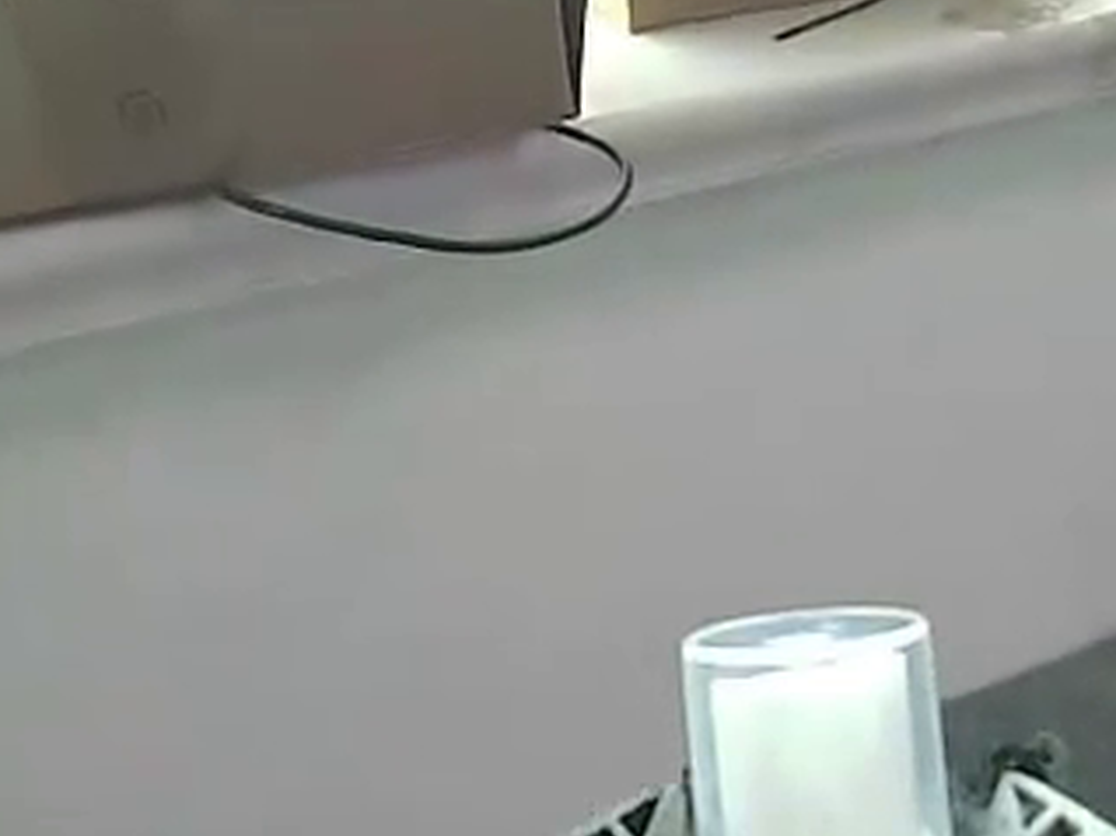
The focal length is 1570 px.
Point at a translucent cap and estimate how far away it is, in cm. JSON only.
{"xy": [816, 753], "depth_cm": 11.8}
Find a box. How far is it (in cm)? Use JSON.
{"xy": [267, 19], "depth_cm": 34.5}
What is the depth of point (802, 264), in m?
0.494
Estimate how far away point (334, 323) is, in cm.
43.1
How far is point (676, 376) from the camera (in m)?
0.492
